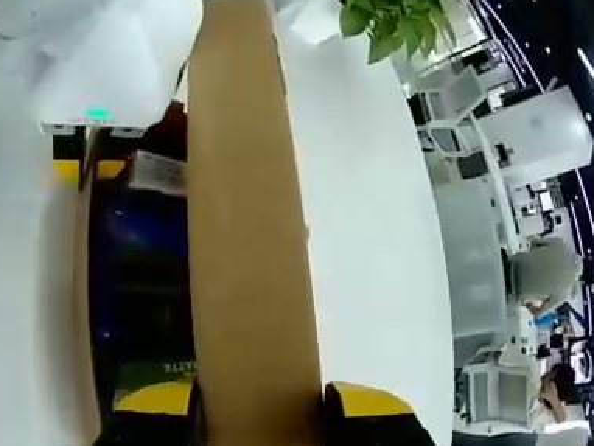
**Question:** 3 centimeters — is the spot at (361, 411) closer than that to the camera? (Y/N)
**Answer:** N

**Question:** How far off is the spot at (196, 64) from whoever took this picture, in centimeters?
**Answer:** Approximately 12.1 centimeters.

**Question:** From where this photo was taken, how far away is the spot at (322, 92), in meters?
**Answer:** The camera is 0.588 meters from the spot at (322, 92).

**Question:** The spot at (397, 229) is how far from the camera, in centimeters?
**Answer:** Around 64.7 centimeters.

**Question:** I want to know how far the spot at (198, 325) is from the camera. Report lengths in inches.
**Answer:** About 3.8 inches.

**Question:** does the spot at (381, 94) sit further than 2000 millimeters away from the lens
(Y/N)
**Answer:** N

